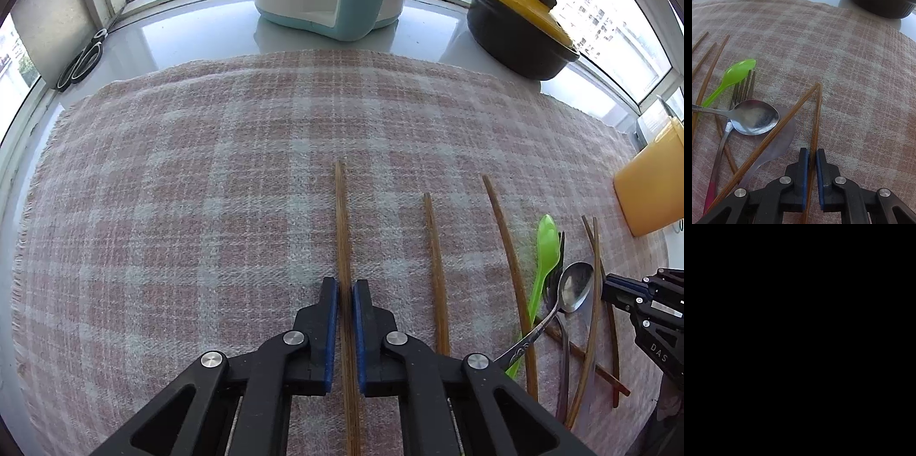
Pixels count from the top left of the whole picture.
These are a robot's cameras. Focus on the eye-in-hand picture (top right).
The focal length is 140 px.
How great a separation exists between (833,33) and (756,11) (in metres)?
0.139

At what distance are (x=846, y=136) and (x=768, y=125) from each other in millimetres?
74

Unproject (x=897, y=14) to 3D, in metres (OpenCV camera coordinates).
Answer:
(0.168, -0.180, 0.177)

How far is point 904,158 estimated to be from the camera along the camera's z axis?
0.403ft

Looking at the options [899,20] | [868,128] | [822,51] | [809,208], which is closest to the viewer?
[809,208]

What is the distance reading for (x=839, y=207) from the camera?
0.218ft

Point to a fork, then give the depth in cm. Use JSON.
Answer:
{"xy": [737, 101], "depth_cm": 13.9}

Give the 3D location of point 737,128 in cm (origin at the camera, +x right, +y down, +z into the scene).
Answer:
(-6.1, 1.5, 12.3)

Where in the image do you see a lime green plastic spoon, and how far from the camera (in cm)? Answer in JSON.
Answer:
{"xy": [723, 87], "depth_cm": 13.3}

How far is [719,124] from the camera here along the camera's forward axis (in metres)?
0.134

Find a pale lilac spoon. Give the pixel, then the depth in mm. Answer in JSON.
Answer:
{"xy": [780, 139], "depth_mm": 128}

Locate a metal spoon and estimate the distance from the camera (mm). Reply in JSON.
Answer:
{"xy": [752, 116], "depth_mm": 127}

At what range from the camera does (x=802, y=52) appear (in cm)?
16.1

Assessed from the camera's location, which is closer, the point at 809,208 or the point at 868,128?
the point at 809,208

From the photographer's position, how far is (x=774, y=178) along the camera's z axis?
0.120 m

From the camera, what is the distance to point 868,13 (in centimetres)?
19.7

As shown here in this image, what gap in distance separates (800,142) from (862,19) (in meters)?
0.210

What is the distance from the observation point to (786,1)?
0.200 meters

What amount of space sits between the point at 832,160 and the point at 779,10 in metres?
0.230

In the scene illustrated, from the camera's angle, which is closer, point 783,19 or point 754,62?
point 754,62

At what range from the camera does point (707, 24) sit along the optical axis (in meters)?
0.191
